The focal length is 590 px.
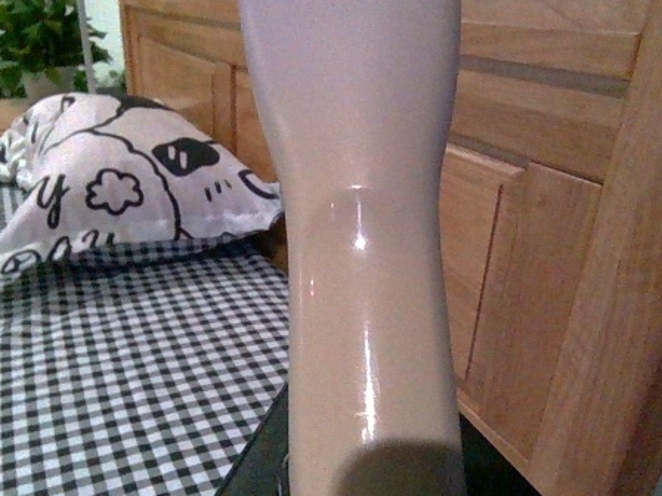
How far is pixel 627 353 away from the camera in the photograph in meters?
0.38

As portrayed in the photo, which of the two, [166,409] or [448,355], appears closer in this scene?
[448,355]

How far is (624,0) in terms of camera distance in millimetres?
359

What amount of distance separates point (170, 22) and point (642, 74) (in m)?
0.94

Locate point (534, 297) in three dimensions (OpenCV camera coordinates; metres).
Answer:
(0.155, 0.038, 0.454)

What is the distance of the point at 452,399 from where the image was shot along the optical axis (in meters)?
0.08

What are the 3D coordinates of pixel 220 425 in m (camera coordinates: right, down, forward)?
(-0.098, 0.158, 0.513)

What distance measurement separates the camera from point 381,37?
0.10 meters

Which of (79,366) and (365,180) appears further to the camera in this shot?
(79,366)

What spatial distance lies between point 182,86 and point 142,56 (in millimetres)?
272

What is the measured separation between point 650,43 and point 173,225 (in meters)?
0.58

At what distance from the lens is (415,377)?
0.248 ft

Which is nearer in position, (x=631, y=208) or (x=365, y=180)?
(x=365, y=180)

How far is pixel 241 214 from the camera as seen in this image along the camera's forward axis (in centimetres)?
79.2

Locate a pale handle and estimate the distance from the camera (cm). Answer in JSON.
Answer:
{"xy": [353, 208], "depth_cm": 8.7}

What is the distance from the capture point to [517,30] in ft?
1.44

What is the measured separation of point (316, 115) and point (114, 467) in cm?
45.4

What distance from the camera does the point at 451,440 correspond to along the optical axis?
0.245 ft
